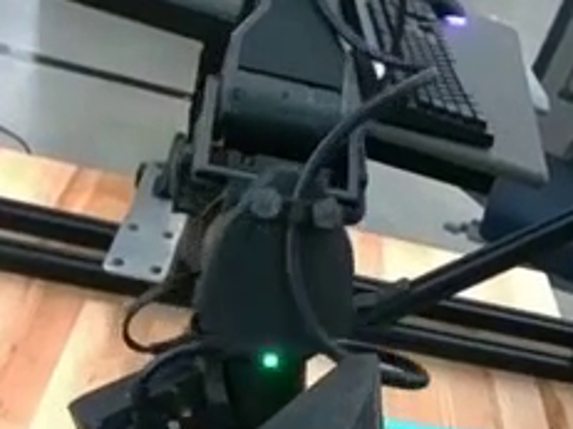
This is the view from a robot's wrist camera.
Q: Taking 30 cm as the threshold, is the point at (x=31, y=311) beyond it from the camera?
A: Yes.
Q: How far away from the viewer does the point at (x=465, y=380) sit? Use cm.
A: 68.4 cm from the camera.
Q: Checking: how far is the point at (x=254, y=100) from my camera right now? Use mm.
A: About 390 mm from the camera.
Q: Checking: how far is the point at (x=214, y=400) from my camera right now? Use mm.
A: 386 mm or so.
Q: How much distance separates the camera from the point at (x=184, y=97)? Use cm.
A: 293.4 cm, roughly.
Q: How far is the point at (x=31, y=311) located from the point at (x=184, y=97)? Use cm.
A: Approximately 234.0 cm.
